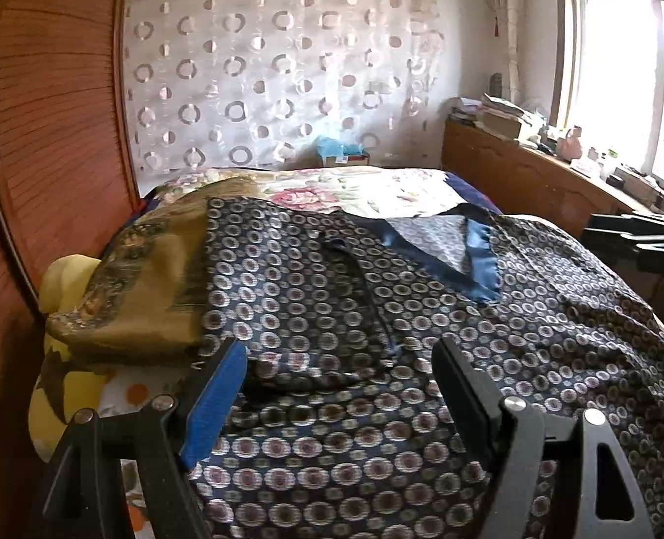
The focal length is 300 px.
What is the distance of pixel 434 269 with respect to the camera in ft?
1.097

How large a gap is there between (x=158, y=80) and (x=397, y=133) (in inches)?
66.47

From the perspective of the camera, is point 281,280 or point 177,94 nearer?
point 281,280

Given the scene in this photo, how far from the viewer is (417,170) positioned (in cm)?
144.8

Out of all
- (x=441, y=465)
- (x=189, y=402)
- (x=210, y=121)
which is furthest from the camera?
(x=210, y=121)

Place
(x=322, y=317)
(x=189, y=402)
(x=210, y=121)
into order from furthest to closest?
1. (x=210, y=121)
2. (x=322, y=317)
3. (x=189, y=402)

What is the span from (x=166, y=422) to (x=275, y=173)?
1346mm

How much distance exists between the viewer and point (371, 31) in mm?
1547

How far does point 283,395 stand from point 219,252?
0.137 metres

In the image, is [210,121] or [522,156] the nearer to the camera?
[522,156]

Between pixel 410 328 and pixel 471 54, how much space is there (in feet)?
7.979

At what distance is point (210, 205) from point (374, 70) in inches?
75.97

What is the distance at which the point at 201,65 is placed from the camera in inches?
57.75

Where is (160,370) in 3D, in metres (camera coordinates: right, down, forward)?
(-0.136, 0.080, 0.206)

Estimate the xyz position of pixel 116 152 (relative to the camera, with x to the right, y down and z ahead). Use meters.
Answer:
(-0.781, -0.424, 0.846)

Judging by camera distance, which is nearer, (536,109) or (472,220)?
(472,220)

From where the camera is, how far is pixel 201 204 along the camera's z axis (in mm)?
343

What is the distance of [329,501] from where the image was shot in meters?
0.140

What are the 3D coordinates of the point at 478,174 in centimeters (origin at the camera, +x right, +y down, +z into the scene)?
(97.2, -63.4, 180.4)

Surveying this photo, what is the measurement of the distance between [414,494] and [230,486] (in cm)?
10.9

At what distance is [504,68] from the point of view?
62.53 inches

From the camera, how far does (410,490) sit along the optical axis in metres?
0.145

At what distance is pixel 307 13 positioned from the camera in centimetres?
141.5
